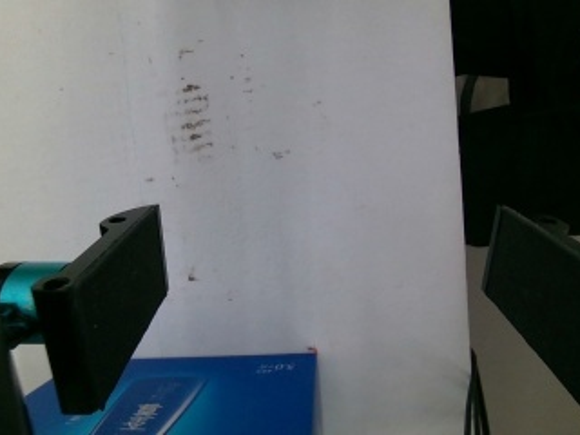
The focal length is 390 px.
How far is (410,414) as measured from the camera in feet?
1.221

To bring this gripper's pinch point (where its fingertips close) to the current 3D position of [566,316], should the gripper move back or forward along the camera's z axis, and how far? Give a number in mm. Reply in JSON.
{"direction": "back", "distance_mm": 36}

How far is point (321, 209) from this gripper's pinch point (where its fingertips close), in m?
0.253

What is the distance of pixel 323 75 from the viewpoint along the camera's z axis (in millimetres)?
356

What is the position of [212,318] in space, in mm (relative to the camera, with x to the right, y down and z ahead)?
(-75, 98, 382)

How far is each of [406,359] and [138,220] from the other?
0.340m

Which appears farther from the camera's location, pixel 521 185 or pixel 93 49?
pixel 521 185

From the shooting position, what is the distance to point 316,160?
362 mm

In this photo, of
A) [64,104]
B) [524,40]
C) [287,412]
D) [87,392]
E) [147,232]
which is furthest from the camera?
[524,40]

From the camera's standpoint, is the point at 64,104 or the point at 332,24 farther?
the point at 64,104

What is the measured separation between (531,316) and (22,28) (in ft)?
1.549

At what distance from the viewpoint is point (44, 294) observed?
67 millimetres

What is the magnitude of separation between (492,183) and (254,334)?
0.329 m

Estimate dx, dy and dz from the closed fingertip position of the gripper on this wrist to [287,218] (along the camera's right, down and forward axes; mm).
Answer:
(-12, -7, 255)

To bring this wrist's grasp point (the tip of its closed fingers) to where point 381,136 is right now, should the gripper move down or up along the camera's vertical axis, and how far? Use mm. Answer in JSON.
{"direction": "up", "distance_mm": 80}

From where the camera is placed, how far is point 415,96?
35.0cm

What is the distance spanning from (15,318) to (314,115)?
1.037 ft

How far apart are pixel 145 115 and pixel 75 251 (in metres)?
0.152

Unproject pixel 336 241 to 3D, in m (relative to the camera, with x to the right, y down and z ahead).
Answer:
(0.043, 0.023, 0.366)

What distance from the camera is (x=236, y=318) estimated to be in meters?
0.380

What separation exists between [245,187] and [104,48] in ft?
0.620

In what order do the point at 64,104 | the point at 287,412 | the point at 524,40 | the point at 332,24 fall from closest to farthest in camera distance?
the point at 287,412 → the point at 332,24 → the point at 64,104 → the point at 524,40

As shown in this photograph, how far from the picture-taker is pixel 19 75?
38.1cm

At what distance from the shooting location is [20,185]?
0.389m

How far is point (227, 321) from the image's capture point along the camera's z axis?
0.381 meters

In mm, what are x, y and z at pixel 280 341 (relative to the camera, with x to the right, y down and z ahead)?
(-10, 119, 378)

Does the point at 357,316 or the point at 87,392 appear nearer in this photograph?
the point at 87,392
